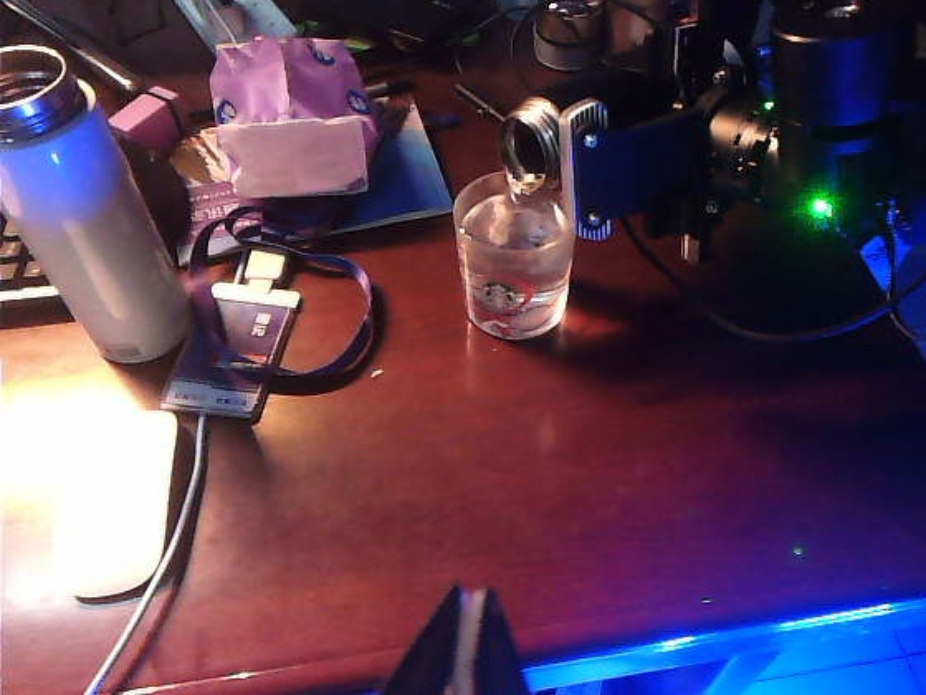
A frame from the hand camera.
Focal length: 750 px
In this image, the depth of the black thermos located at (533, 144) is roughly forty-three centimetres.
